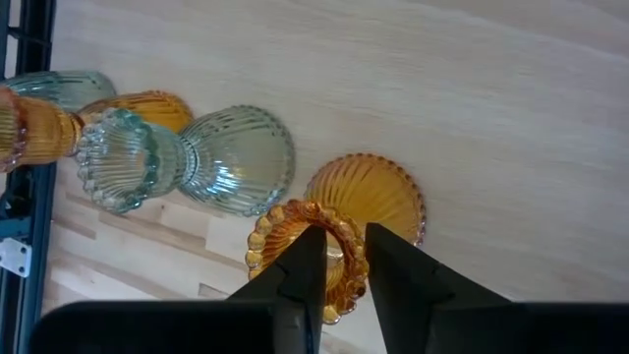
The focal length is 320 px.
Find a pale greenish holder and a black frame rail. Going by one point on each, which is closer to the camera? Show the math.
Pale greenish holder: pixel (226, 161), depth ≈ 16.8 cm
Black frame rail: pixel (27, 197), depth ≈ 46.3 cm
Compare the depths: 16.8 < 46.3
Closer: pale greenish holder
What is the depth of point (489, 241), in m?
0.158
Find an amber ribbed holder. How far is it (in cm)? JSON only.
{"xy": [158, 106], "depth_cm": 19.7}
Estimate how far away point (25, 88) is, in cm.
20.7
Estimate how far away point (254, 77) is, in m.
0.194
